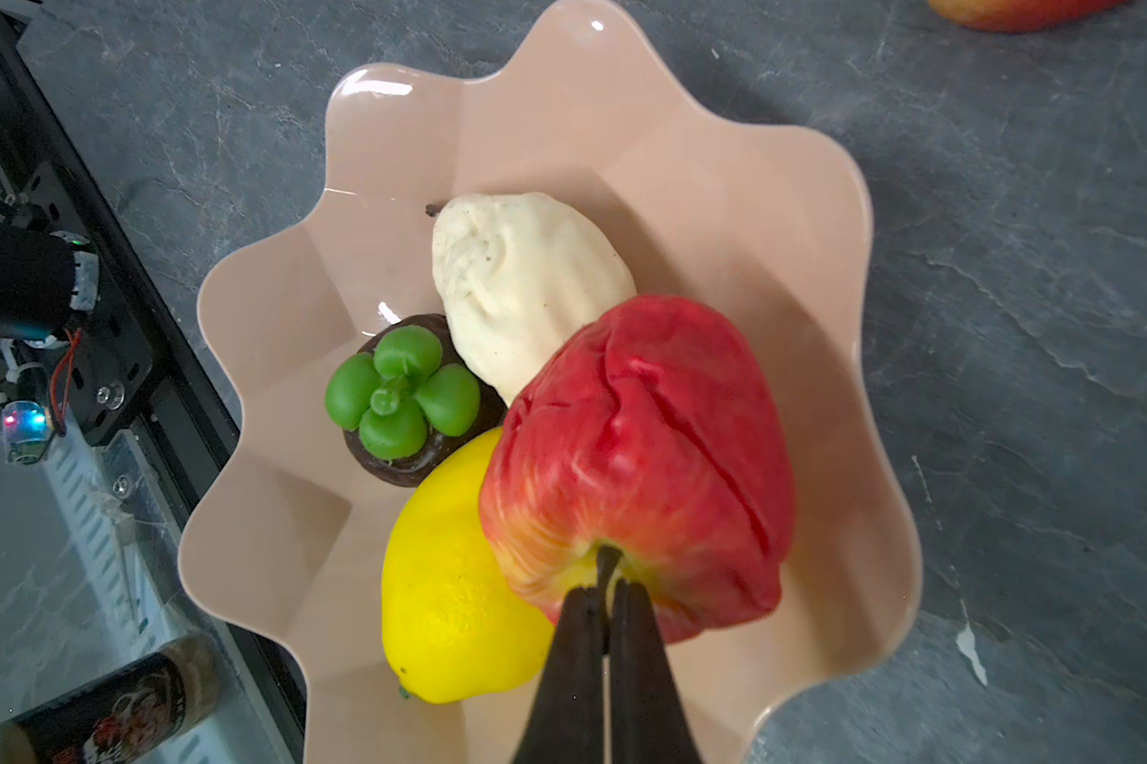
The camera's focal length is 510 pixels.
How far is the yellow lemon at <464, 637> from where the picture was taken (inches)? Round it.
6

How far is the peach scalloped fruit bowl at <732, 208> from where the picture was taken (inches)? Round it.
7

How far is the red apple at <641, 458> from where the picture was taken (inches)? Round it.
4

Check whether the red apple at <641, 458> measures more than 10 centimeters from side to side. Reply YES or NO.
NO

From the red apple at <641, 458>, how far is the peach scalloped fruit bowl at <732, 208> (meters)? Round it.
0.10

